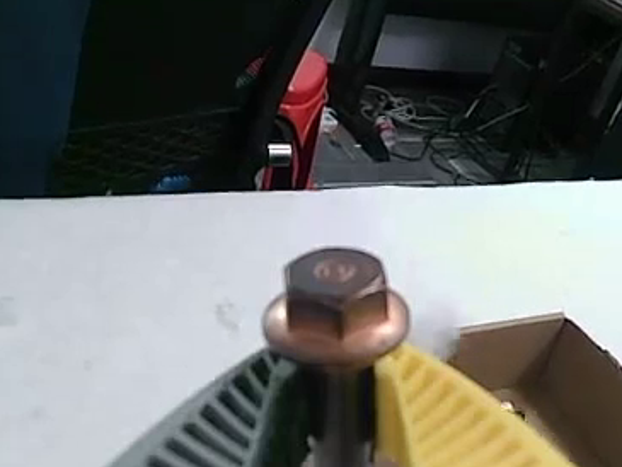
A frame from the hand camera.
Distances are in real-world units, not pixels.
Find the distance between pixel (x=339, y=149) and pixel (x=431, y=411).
It comes to 190.1 cm.
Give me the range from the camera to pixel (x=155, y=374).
Close to 40.1 cm.
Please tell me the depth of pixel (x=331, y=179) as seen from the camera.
Around 185.2 cm.
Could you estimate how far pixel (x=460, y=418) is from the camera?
Roughly 9.7 cm from the viewpoint.
